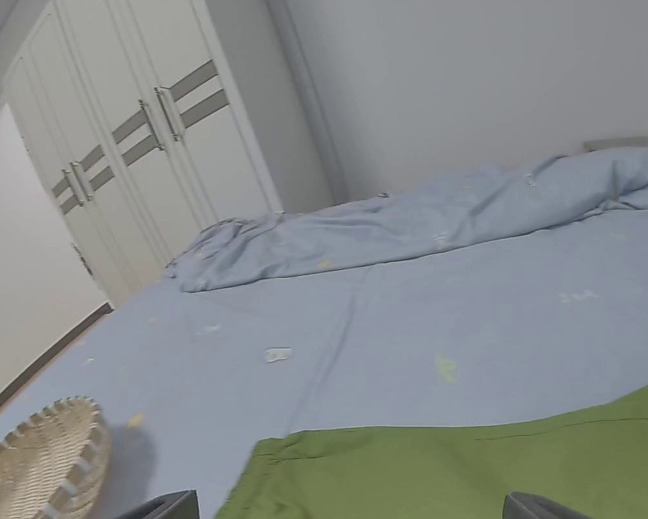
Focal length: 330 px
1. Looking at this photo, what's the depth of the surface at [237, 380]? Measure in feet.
Approx. 1.4ft.
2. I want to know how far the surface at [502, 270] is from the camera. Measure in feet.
Approx. 1.5ft.
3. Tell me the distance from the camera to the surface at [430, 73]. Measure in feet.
Approx. 4.4ft.
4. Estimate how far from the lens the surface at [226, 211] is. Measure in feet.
Approx. 4.7ft.
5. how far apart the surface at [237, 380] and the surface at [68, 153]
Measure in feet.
Approx. 6.3ft.
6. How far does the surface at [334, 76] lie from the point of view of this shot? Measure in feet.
Approx. 5.0ft.
